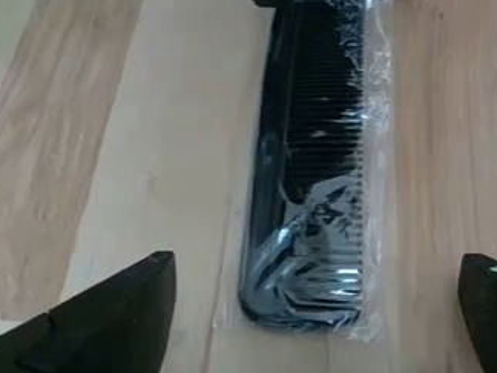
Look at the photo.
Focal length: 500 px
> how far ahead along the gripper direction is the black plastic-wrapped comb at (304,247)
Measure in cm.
1.6 cm
